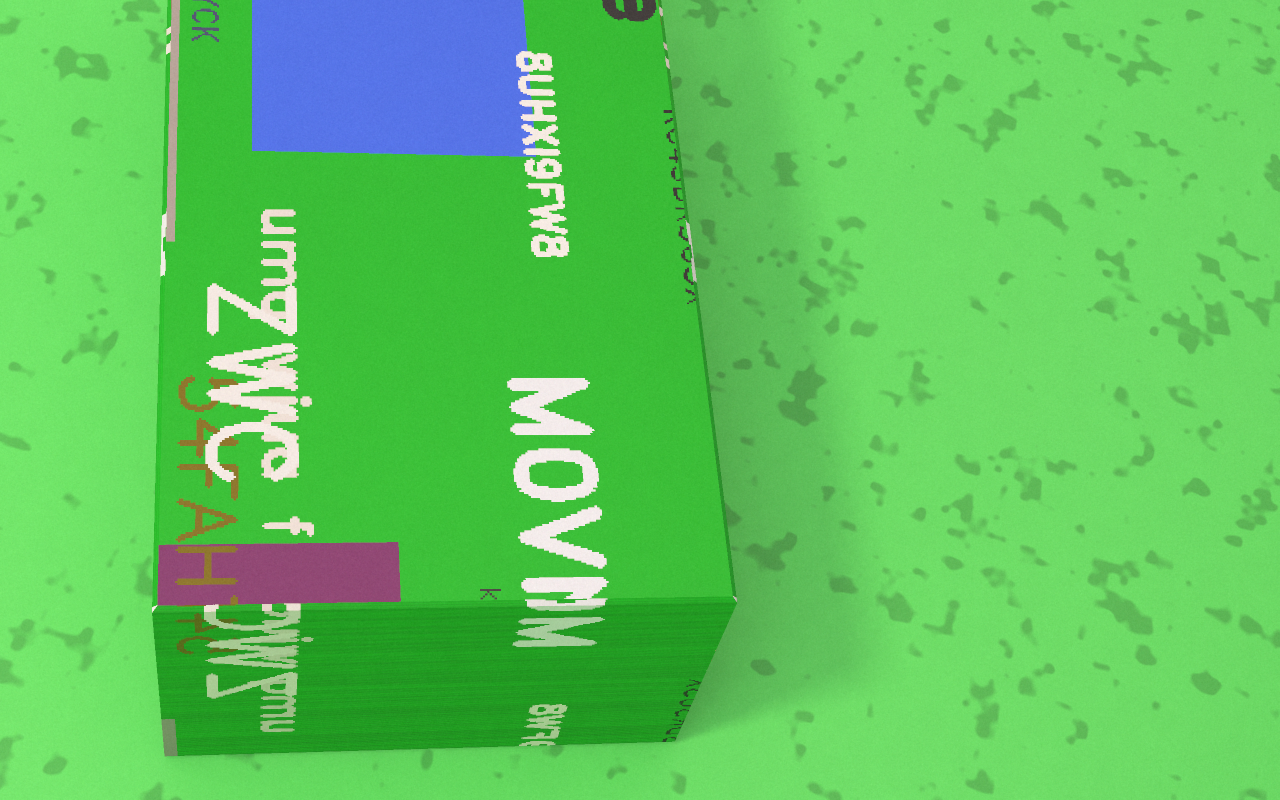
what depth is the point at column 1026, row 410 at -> 0.446 m
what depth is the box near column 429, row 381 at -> 0.356 m
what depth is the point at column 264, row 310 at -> 0.358 m
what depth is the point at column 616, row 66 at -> 0.397 m
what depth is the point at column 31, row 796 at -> 0.371 m
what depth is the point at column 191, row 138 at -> 0.373 m
